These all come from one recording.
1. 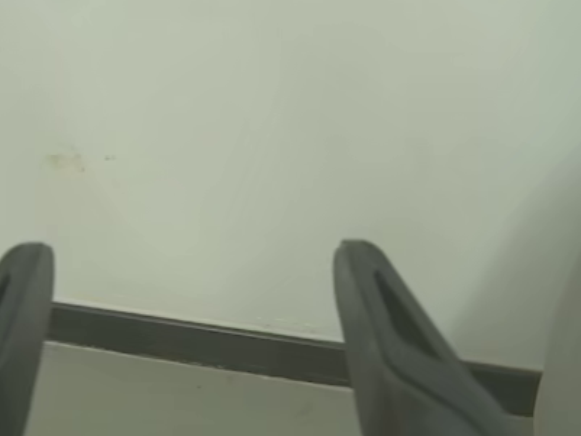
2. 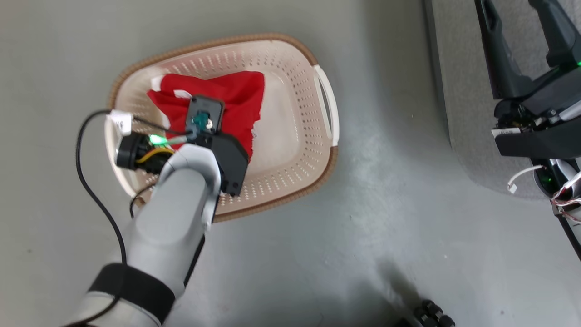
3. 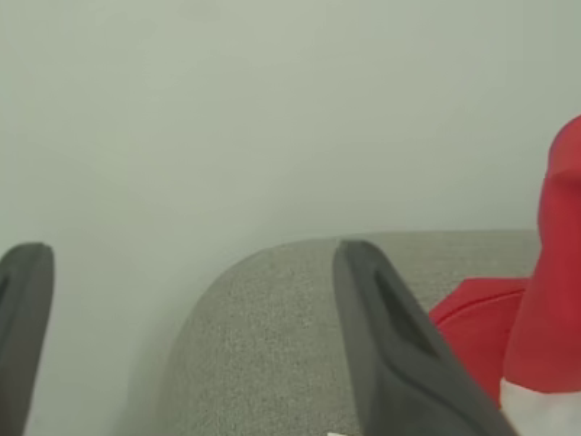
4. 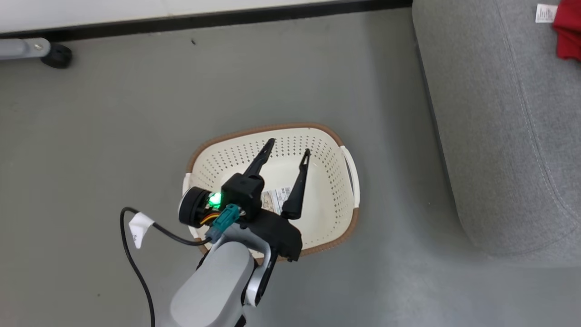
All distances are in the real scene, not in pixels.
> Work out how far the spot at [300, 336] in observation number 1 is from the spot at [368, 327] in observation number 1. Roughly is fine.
Approx. 50cm
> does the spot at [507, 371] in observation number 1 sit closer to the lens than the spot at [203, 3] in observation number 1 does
No
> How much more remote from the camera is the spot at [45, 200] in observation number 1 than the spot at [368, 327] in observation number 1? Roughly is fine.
Approx. 48cm
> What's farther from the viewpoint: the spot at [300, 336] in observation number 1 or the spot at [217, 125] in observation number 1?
The spot at [300, 336] in observation number 1
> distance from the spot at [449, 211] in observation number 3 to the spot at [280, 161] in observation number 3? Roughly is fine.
Approx. 13cm
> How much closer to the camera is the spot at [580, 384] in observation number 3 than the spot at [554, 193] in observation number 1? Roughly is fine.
29cm
